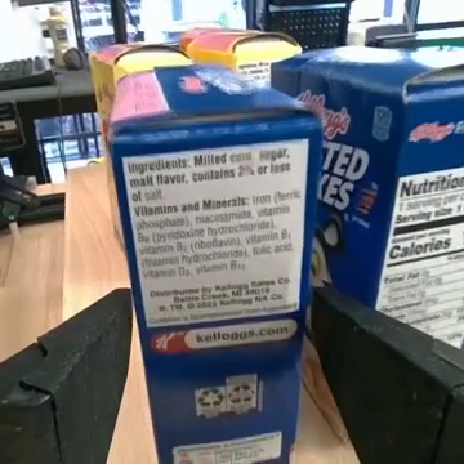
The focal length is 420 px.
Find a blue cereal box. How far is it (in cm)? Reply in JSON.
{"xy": [218, 141], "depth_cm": 7.7}
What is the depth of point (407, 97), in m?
0.095
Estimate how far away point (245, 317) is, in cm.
9.7
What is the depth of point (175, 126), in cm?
7.6
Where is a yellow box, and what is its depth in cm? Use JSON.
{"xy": [244, 50], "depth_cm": 21.0}
